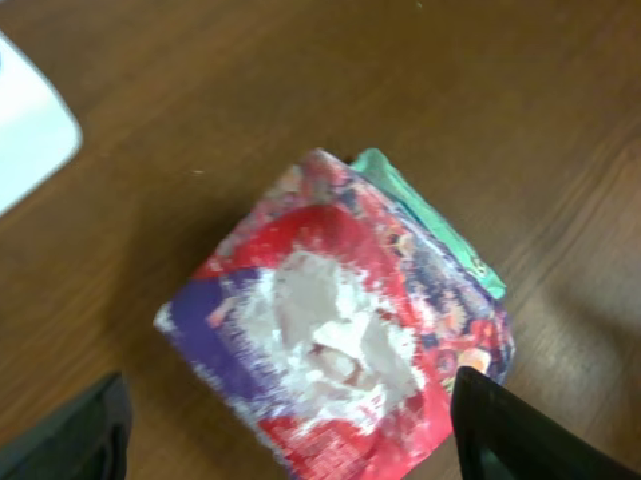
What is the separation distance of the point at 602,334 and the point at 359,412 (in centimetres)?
20.4

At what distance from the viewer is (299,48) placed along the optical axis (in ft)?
1.09

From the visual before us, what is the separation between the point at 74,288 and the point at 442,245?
0.21 meters

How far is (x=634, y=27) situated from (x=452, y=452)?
41.3cm

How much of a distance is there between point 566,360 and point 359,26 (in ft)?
0.94

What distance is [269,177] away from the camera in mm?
291

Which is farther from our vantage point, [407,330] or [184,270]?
[184,270]

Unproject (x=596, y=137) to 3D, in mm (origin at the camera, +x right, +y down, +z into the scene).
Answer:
(220, -83, 358)

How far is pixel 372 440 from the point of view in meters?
0.19

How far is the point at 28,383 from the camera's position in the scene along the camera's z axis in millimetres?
224

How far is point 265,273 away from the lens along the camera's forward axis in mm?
201

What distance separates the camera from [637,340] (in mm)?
305

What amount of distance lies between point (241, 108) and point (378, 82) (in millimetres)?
108

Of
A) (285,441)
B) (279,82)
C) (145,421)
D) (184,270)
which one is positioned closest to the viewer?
(285,441)

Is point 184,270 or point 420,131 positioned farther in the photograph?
point 420,131

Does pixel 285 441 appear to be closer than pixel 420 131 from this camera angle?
Yes

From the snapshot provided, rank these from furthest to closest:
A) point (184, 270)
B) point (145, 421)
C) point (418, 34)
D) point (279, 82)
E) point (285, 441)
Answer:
1. point (418, 34)
2. point (279, 82)
3. point (184, 270)
4. point (145, 421)
5. point (285, 441)

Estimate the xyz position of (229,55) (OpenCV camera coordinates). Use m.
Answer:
(-0.068, -0.137, 0.317)

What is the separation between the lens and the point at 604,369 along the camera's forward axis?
293 mm

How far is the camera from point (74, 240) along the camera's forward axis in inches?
9.96

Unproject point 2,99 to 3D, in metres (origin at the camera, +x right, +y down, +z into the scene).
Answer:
(-0.162, -0.072, 0.210)

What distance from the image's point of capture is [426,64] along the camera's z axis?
1.147ft

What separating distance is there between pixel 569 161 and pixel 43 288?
378 millimetres
